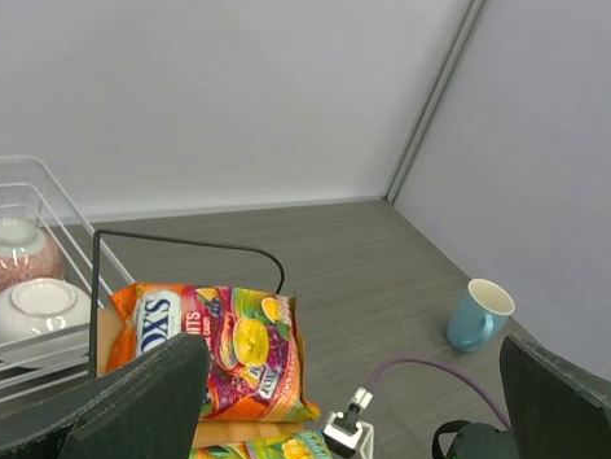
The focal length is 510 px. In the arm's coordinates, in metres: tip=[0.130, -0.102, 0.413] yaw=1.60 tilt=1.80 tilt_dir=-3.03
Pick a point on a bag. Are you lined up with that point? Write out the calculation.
Bag: at (247, 327)
Going straight down, the gripper lands: below the image
Offset right in the image ≈ -0.028 m
Offset up in the image ≈ 0.211 m
Image right, in the arm's axes = (cos(yaw), sin(yaw)) = (cos(1.60), sin(1.60)) = (-0.029, 1.000)
Image up, in the arm's axes = (-sin(yaw), cos(yaw)) = (-1.000, -0.029)
Move = offset right × image right + offset up × image up = -0.028 × (-0.029, 1.000) + 0.211 × (-1.000, -0.029) = (-0.210, -0.034) m
Goal = tip + move = (0.130, -0.102) + (-0.210, -0.034) = (-0.080, -0.136) m
Distance to move = √((-0.210)² + (-0.034)²) = 0.213 m
Lined up (within 0.02 m)? 0.213 ≥ 0.02, so no
